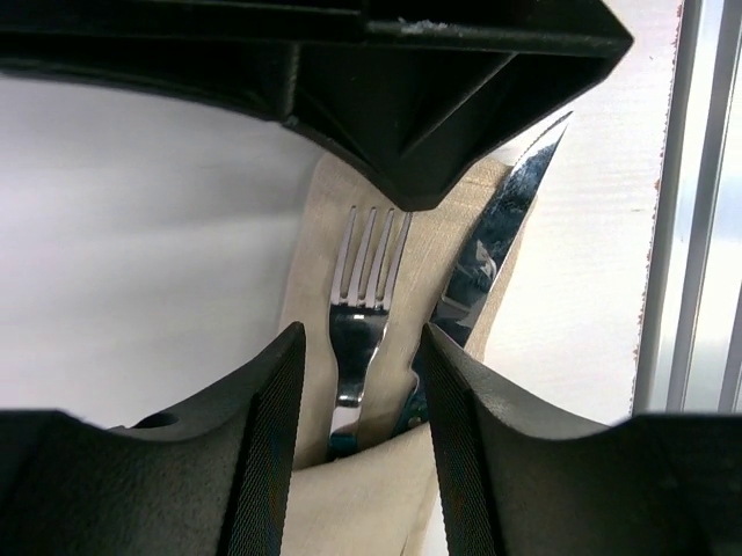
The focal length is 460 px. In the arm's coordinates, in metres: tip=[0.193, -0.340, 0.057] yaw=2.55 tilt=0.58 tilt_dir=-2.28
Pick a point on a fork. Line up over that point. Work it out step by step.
Fork: at (359, 317)
Going straight down, the gripper lands at: (357, 310)
Gap right in the image ≈ 0.001 m
Gap up in the image ≈ -0.003 m
Image right, in the arm's axes = (cos(yaw), sin(yaw)) = (cos(2.55), sin(2.55)) = (-0.830, 0.558)
Image up, in the arm's axes = (-sin(yaw), cos(yaw)) = (-0.558, -0.830)
Move = gap right × image right + gap up × image up = 0.001 × (-0.830, 0.558) + (-0.003) × (-0.558, -0.830) = (0.001, 0.003) m
Goal = tip + move = (0.193, -0.340) + (0.001, 0.003) = (0.194, -0.337) m
Length of the move = √(0.001² + 0.003²) = 0.003 m
Lined up to begin with (within 0.02 m)? 0.003 < 0.02, so yes
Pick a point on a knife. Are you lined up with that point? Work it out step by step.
Knife: at (459, 306)
Going straight down, the gripper lands at: (357, 310)
Gap right in the image ≈ 0.039 m
Gap up in the image ≈ 0.001 m
Image right, in the arm's axes = (cos(yaw), sin(yaw)) = (cos(2.55), sin(2.55)) = (-0.830, 0.558)
Image up, in the arm's axes = (-sin(yaw), cos(yaw)) = (-0.558, -0.830)
Move = gap right × image right + gap up × image up = 0.039 × (-0.830, 0.558) + 0.001 × (-0.558, -0.830) = (-0.033, 0.021) m
Goal = tip + move = (0.193, -0.340) + (-0.033, 0.021) = (0.160, -0.319) m
Length of the move = √((-0.033)² + 0.021²) = 0.039 m
Lined up (within 0.02 m)? 0.039 ≥ 0.02, so no
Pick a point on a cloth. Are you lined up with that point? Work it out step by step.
Cloth: at (362, 504)
Going straight down, the gripper lands at: (357, 310)
Gap right in the image ≈ 0.002 m
Gap up in the image ≈ -0.091 m
Image right, in the arm's axes = (cos(yaw), sin(yaw)) = (cos(2.55), sin(2.55)) = (-0.830, 0.558)
Image up, in the arm's axes = (-sin(yaw), cos(yaw)) = (-0.558, -0.830)
Move = gap right × image right + gap up × image up = 0.002 × (-0.830, 0.558) + (-0.091) × (-0.558, -0.830) = (0.049, 0.077) m
Goal = tip + move = (0.193, -0.340) + (0.049, 0.077) = (0.242, -0.263) m
Length of the move = √(0.049² + 0.077²) = 0.091 m
Lined up (within 0.02 m)? 0.091 ≥ 0.02, so no
